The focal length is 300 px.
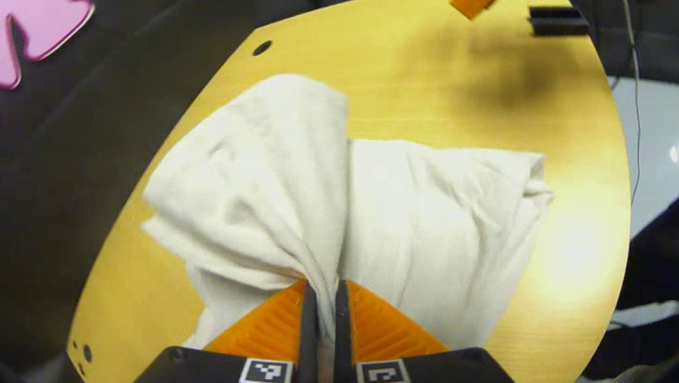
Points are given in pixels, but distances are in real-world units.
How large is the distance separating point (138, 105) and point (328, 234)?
1.778 ft

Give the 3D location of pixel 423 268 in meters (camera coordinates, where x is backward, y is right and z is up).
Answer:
(-0.190, 0.056, -0.060)

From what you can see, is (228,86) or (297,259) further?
(228,86)

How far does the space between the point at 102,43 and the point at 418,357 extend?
62.5cm

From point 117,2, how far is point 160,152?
0.358 meters

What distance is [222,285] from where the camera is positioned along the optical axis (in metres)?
0.151

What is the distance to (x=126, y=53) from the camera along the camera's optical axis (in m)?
0.392

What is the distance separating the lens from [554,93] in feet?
0.786

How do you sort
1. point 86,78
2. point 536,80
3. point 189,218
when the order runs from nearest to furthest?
point 189,218 → point 536,80 → point 86,78

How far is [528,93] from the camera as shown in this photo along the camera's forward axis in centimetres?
25.7

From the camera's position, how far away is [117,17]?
1.098 ft

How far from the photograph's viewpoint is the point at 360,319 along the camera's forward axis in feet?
0.352

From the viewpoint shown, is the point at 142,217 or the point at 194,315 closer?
the point at 194,315

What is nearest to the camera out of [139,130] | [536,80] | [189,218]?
[189,218]

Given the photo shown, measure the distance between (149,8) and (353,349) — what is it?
631 mm

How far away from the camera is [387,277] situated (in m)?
0.178

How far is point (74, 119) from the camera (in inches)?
14.57

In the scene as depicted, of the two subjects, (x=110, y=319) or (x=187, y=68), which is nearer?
(x=110, y=319)

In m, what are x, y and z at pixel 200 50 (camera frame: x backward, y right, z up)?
(-0.512, -0.293, 0.327)

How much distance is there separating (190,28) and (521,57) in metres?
0.594

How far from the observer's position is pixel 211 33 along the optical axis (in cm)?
50.7

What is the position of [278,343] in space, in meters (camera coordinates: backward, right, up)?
(-0.090, -0.020, -0.061)

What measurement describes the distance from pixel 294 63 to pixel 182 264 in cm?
41.8
